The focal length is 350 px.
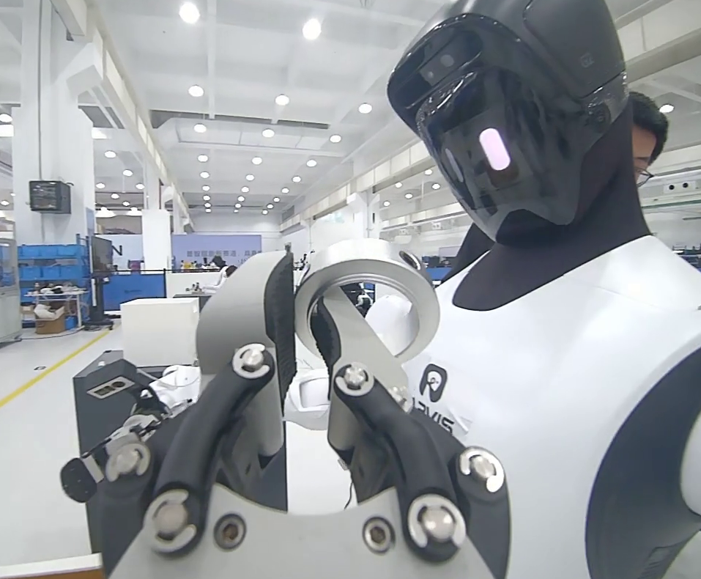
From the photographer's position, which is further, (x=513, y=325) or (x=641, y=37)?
(x=641, y=37)

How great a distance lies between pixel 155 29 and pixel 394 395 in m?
6.67

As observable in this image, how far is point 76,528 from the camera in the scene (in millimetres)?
1510

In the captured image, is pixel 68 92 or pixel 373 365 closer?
pixel 373 365

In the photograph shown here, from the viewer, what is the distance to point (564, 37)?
0.26 meters

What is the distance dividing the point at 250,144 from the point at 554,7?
845.9 centimetres

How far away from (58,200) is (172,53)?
3.01 m

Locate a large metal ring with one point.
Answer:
(368, 288)

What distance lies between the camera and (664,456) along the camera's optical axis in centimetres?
23.0

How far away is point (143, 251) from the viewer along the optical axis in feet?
23.96

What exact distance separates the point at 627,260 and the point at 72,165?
6705 millimetres

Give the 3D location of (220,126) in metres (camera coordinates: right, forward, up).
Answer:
(-2.870, 7.396, 3.628)

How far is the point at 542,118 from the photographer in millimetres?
286

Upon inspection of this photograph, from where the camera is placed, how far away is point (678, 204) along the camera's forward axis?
7214 millimetres

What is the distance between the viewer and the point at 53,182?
15.331 ft

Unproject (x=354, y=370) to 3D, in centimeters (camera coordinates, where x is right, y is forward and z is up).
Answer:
(0.1, 8.8, -2.0)

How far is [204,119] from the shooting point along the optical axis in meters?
7.21

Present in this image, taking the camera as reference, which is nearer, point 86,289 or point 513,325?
point 513,325
